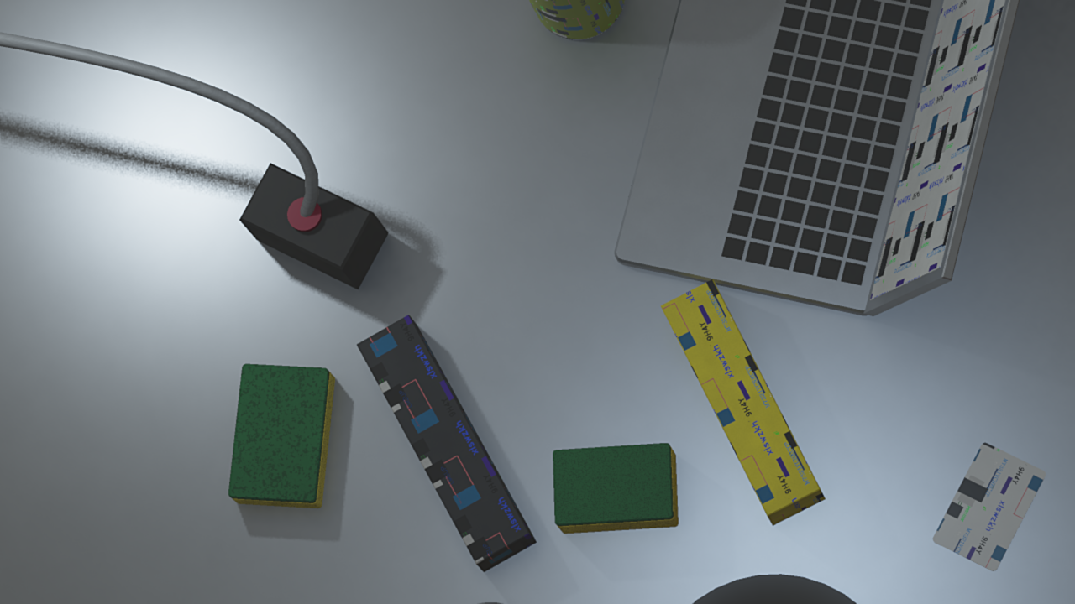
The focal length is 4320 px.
the card at (988, 507) actual length (feet)	0.3
physically larger of the box at (742, 403), the sponge at (615, 488)	box
sensor-to-box at (742, 403) distance (feet)	10.7
camera range to the sponge at (615, 488) (feet)	10.7
range the card at (988, 507) to the box at (742, 403) (feet)	0.7
the sponge at (615, 488) grasp width (feet)	0.2
the card at (988, 507) width, estimated (feet)	0.2
